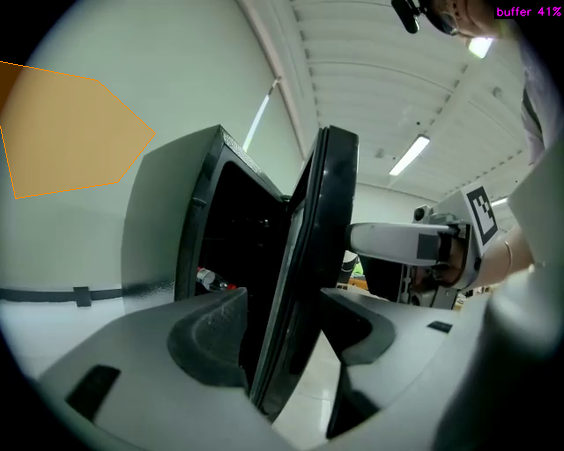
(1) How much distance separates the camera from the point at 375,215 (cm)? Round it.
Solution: Maybe 311 cm.
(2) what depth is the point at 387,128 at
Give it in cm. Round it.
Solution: Depth: 157 cm.
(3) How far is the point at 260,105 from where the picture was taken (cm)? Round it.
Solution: Approximately 101 cm.
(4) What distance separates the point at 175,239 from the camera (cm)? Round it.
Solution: The camera is 14 cm from the point at 175,239.
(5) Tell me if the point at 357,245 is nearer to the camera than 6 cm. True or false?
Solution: False
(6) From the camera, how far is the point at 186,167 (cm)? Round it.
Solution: Somewhere near 15 cm.
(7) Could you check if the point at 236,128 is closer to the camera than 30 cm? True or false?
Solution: False
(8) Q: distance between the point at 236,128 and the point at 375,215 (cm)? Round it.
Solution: Close to 361 cm.
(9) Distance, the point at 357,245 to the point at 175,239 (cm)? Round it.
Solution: Roughly 20 cm.
